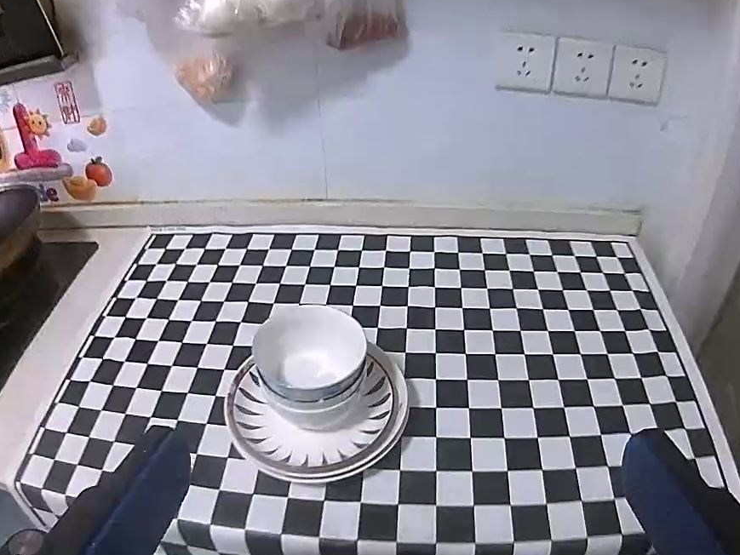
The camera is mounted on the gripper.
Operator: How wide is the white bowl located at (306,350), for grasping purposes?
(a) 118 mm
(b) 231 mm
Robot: (a) 118 mm
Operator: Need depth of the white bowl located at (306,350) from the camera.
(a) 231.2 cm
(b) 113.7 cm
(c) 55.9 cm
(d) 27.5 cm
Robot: (c) 55.9 cm
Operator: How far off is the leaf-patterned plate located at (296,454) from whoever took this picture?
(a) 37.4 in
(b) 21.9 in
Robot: (b) 21.9 in
